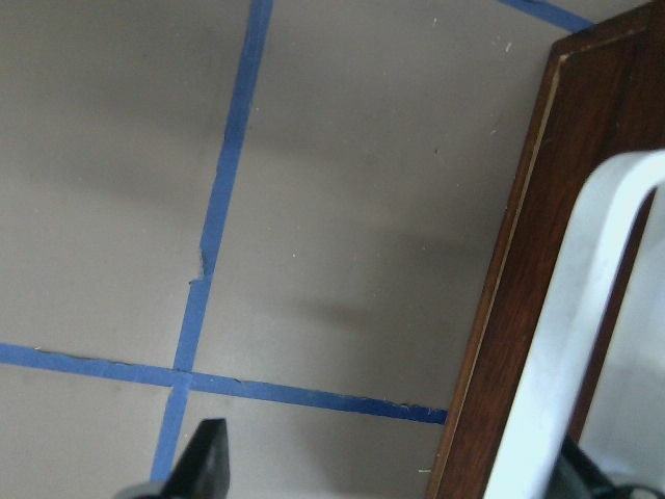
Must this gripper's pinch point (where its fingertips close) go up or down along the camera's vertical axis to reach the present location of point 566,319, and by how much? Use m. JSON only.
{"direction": "up", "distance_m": 0.040}

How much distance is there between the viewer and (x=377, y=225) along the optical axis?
0.268 metres

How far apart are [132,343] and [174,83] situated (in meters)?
0.132

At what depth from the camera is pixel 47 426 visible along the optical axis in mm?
243

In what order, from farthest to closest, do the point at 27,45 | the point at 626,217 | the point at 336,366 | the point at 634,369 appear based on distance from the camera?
the point at 336,366, the point at 27,45, the point at 634,369, the point at 626,217

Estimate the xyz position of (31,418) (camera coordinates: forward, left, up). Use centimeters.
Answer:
(24.0, 15.4, -8.7)

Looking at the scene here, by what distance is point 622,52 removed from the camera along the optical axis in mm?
223

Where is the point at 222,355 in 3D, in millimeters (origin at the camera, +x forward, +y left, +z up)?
(259, 62, -58)

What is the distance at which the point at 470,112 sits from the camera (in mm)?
271

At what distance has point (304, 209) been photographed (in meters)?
0.257

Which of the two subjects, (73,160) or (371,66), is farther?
(371,66)

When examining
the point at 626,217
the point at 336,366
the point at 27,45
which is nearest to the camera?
the point at 626,217

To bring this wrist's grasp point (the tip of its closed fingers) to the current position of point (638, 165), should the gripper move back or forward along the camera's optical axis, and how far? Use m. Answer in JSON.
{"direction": "back", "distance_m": 0.026}

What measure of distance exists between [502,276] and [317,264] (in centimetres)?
10.5

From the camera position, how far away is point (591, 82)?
23.8 centimetres

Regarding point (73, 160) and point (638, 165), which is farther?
point (73, 160)

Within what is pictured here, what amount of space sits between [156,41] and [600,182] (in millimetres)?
202

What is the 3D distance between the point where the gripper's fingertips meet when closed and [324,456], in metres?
0.140

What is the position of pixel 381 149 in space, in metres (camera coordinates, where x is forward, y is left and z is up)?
(0.262, -0.024, 0.053)

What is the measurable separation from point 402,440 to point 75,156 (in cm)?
23.9

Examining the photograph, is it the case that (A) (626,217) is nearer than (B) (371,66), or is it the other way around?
(A) (626,217)

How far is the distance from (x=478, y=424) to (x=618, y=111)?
0.173m

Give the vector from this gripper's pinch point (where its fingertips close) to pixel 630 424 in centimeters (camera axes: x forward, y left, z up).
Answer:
(1.6, -9.7, -0.6)

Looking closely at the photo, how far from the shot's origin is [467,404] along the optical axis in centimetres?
27.8

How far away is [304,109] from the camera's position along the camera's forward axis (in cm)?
24.9

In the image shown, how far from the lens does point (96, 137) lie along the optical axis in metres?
0.229

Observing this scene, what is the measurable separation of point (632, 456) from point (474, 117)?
18.1cm
